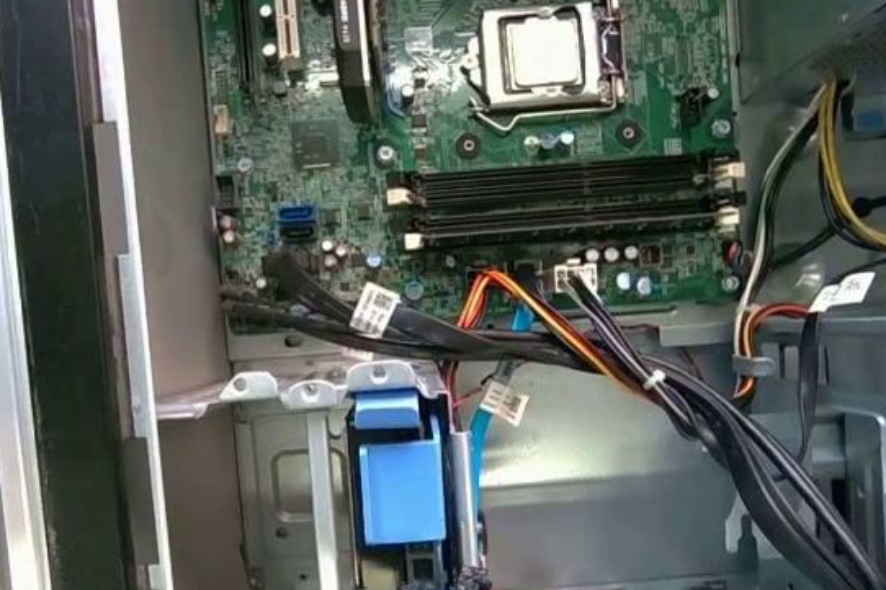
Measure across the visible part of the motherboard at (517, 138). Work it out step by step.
Physical size ≈ 24.5 cm
Opposite edges: (213, 138), (734, 138)
Size in the image = 734 - 213 = 521 px
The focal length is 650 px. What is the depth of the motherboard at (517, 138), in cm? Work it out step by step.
Distance = focal length * physical size / size in the image = 650 * 24.5 / 521 = 30.6 cm
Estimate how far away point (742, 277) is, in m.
0.303
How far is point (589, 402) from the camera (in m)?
0.326
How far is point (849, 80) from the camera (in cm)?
28.8
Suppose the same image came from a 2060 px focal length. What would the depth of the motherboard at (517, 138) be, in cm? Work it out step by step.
Distance = focal length * physical size / size in the image = 2060 * 24.5 / 521 = 96.9 cm
